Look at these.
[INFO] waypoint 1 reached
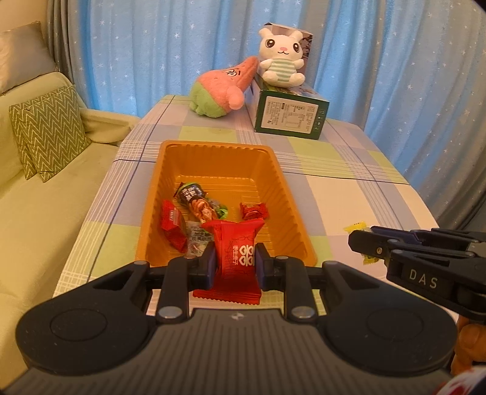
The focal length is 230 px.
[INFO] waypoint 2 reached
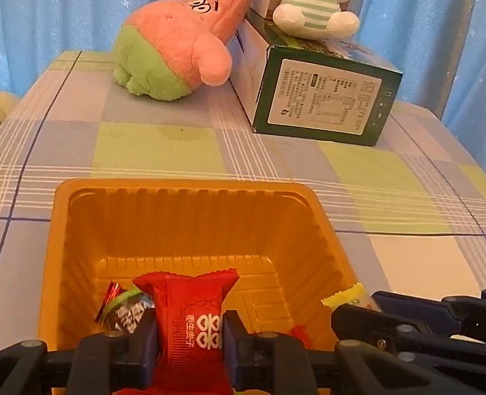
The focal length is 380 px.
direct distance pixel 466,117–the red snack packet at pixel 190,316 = 100cm
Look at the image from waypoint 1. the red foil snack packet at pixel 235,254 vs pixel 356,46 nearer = the red foil snack packet at pixel 235,254
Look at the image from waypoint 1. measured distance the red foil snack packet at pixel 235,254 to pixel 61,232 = 83cm
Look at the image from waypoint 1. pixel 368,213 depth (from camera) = 44cm
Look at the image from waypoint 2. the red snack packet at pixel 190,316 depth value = 14cm
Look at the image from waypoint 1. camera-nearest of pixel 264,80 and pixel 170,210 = pixel 170,210
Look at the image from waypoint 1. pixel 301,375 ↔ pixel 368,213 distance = 48cm
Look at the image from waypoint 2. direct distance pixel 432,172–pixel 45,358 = 60cm
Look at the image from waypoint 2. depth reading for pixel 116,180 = 28cm
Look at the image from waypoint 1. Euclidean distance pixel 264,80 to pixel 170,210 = 44cm
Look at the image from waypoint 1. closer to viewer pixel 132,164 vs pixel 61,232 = pixel 132,164
